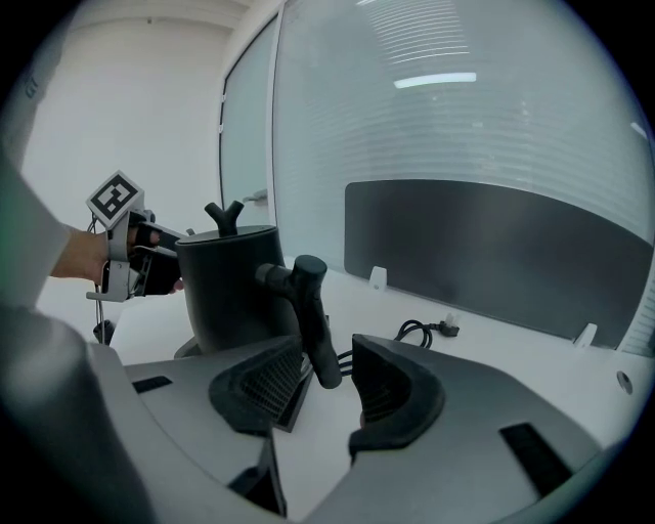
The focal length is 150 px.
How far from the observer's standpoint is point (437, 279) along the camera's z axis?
27.4 centimetres

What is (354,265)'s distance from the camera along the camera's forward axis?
40.4 centimetres

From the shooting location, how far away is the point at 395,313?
0.923 ft

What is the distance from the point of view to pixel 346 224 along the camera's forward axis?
15.30 inches

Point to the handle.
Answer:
(312, 318)

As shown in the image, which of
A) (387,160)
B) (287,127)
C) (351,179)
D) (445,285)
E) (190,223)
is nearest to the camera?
(445,285)

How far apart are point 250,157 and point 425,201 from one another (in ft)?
2.887

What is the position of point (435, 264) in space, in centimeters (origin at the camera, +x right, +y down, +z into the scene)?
(21.4, 1.1, 26.9)

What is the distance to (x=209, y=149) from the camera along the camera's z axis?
104.7 cm

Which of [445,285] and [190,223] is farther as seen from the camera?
[190,223]

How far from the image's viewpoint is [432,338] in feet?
0.643

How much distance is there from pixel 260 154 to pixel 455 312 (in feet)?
3.073

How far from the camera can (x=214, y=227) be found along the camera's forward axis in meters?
1.322

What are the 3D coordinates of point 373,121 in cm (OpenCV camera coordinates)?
(11.0, -33.2, 29.1)

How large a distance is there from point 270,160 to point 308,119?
244mm

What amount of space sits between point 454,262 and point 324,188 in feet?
1.255

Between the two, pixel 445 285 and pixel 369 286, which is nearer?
pixel 445 285

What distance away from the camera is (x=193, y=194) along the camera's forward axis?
1.114 metres
